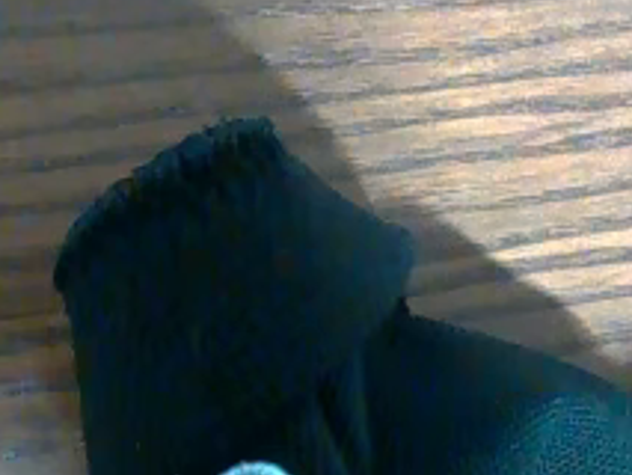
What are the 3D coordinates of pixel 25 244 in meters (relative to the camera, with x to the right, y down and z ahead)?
(-0.039, 0.001, 0.128)

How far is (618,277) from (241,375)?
0.301ft

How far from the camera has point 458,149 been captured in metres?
0.15

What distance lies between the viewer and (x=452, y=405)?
0.436ft

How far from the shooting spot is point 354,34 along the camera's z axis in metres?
0.15

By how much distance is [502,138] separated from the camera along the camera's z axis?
0.15 metres

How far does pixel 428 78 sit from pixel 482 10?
15 millimetres

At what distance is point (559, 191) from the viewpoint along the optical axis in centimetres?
15.8

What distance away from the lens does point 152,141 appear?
13.4 centimetres

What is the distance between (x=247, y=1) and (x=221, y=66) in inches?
0.42

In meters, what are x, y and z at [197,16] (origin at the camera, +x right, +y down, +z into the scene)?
(-0.017, -0.031, 0.138)

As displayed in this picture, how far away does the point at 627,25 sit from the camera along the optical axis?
6.48 inches

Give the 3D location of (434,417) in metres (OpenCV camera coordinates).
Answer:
(0.016, 0.025, 0.132)

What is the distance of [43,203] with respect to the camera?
129 millimetres

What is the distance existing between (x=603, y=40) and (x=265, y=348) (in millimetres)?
98

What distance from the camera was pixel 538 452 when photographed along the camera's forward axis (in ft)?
0.44
